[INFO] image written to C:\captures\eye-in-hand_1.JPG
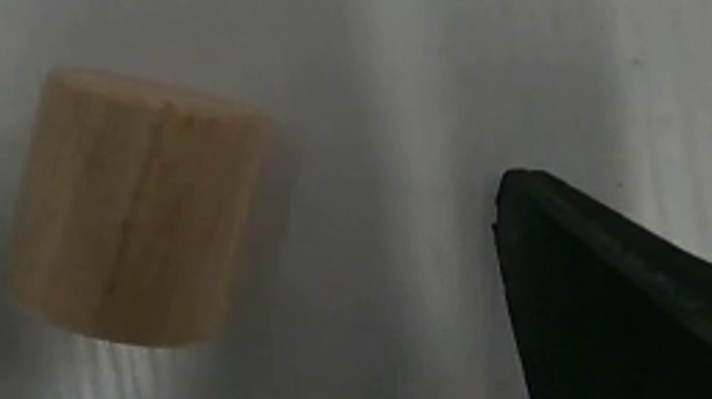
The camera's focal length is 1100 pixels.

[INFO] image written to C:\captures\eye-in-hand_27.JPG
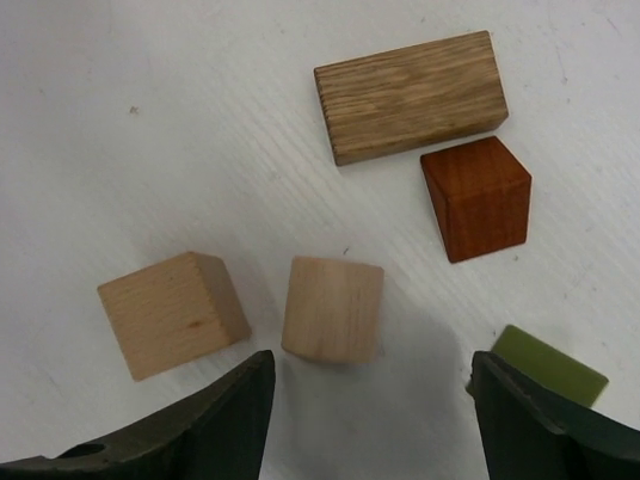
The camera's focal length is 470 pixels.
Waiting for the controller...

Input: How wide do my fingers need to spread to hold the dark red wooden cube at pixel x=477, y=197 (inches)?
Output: Roughly 1.2 in.
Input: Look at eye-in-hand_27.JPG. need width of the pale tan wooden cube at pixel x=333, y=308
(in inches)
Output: roughly 1.1 in
